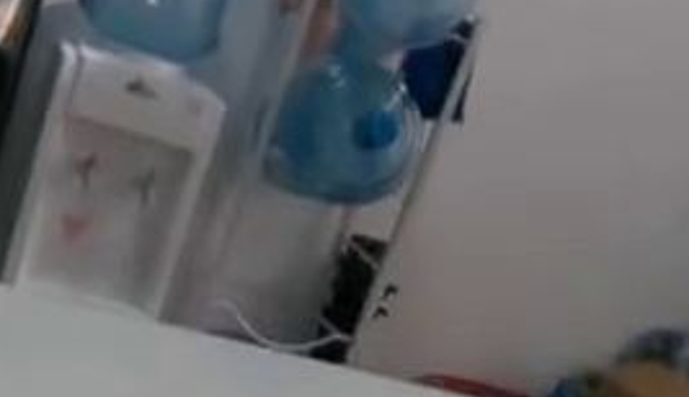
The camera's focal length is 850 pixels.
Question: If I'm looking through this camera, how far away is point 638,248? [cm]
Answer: Approximately 237.0 centimetres.

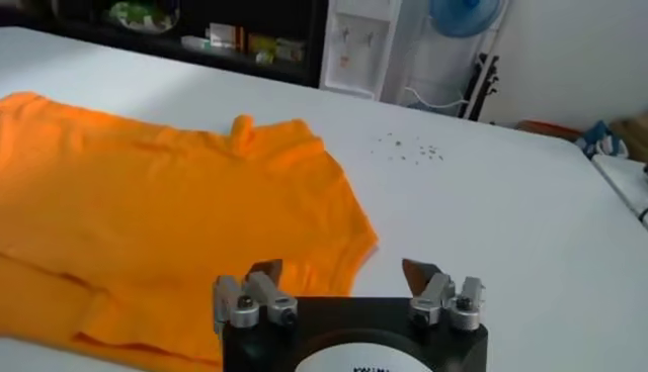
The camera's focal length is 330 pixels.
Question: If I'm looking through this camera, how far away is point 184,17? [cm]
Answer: Approximately 187.1 centimetres.

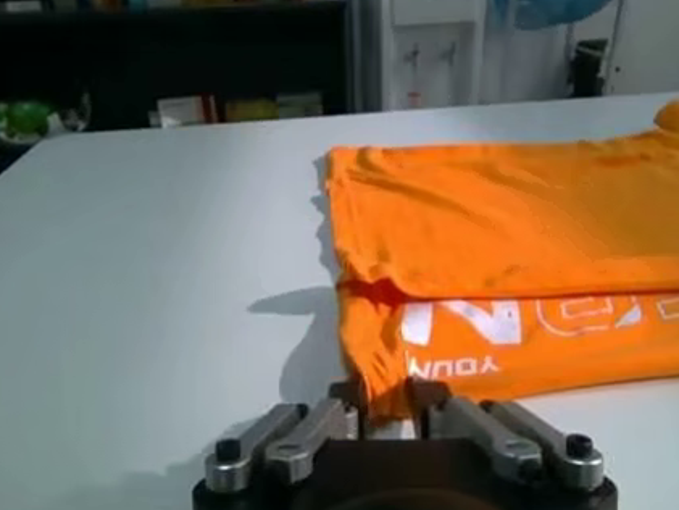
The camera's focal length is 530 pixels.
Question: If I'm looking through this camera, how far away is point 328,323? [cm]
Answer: Approximately 27.8 centimetres.

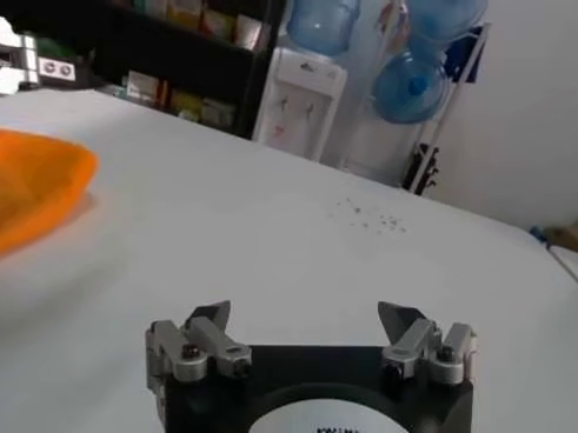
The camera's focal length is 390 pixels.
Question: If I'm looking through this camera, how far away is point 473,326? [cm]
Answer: Approximately 38.8 centimetres.

